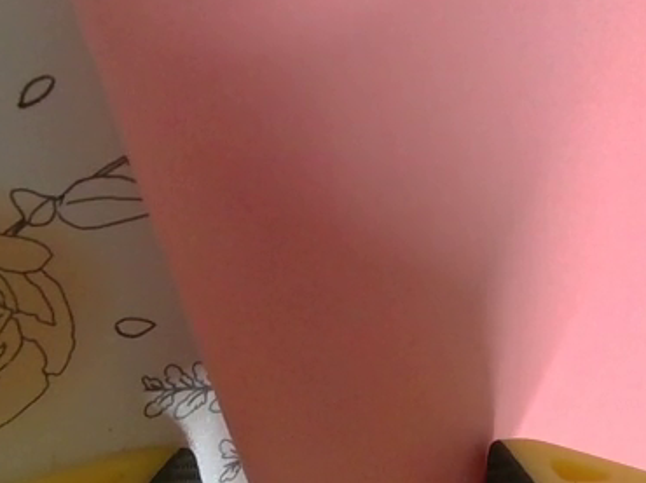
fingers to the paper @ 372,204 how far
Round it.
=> 4 centimeters
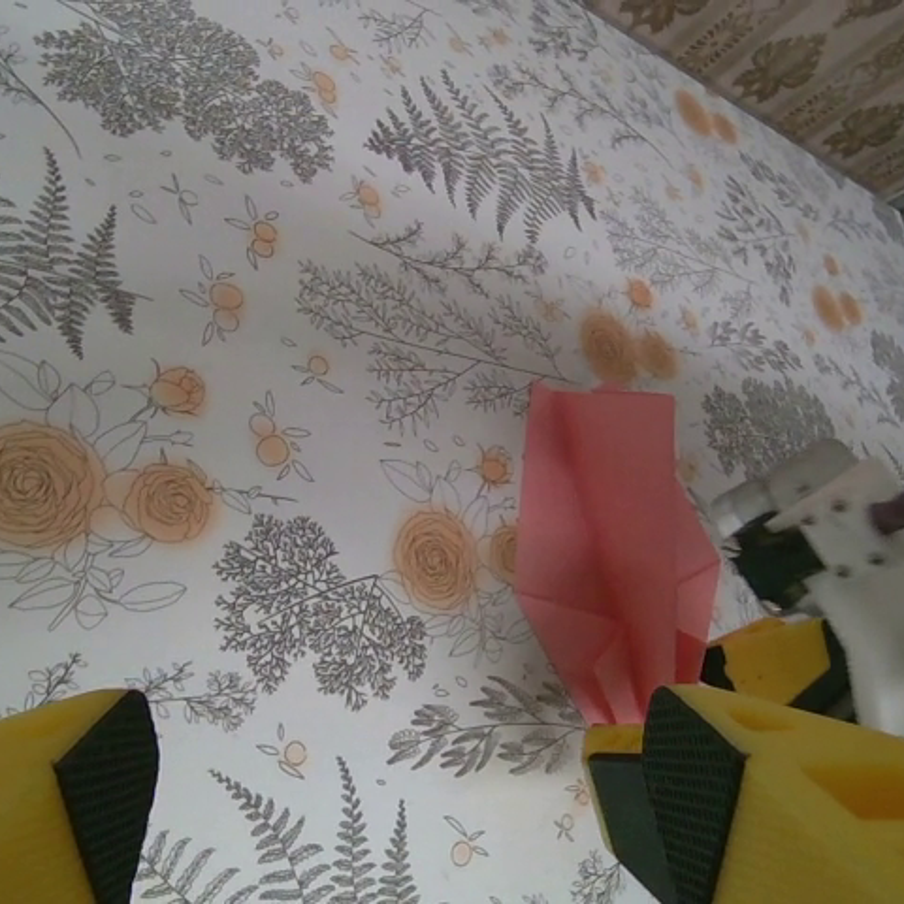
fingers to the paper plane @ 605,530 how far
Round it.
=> 24 centimeters
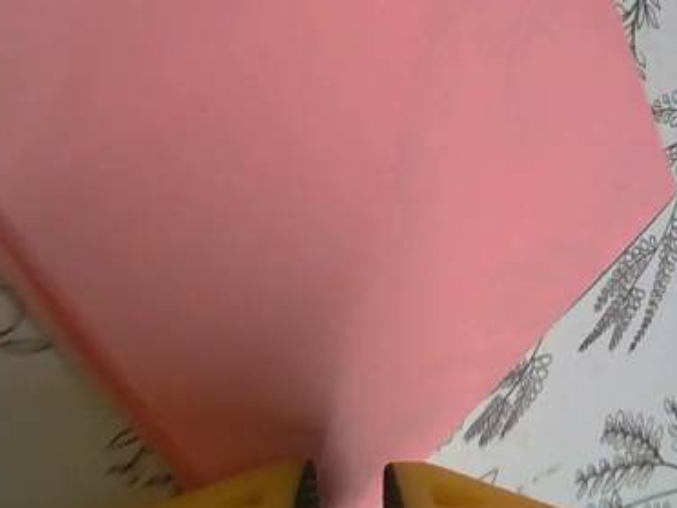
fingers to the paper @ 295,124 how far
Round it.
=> 5 centimeters
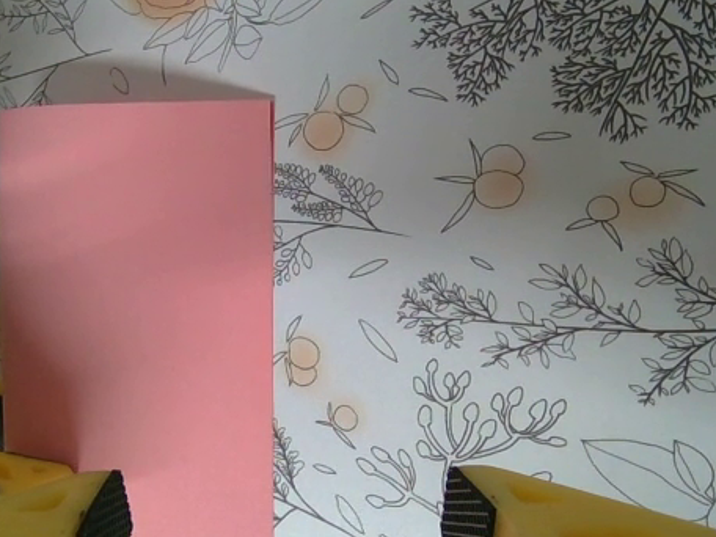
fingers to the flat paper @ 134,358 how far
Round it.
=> 9 centimeters
